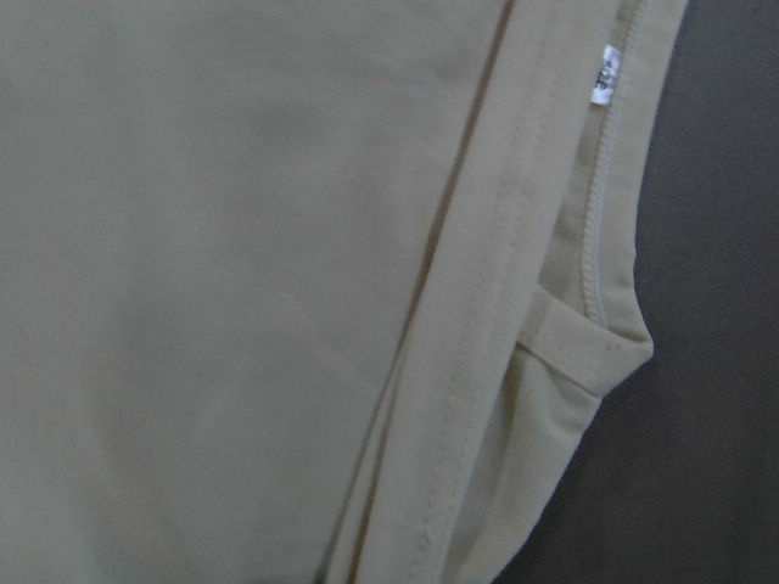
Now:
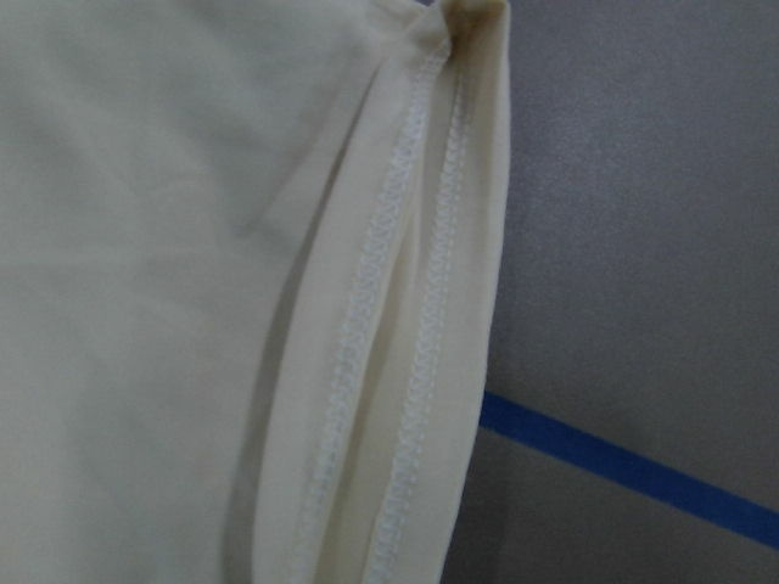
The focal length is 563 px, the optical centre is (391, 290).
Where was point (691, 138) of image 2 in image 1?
out of view
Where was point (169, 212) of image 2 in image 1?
out of view
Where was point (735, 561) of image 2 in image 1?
out of view
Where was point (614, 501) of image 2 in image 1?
out of view
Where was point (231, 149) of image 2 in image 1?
out of view
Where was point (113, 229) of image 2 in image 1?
out of view
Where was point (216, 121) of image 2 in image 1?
out of view
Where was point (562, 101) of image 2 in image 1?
out of view
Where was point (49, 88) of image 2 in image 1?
out of view
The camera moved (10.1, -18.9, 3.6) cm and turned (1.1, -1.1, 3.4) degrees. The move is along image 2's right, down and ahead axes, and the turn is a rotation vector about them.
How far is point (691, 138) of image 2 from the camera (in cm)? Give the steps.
In image 1: out of view, so can't triangulate
Estimated depth ≈ 18.1 cm
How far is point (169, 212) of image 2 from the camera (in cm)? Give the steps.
In image 1: out of view, so can't triangulate
Estimated depth ≈ 15.6 cm
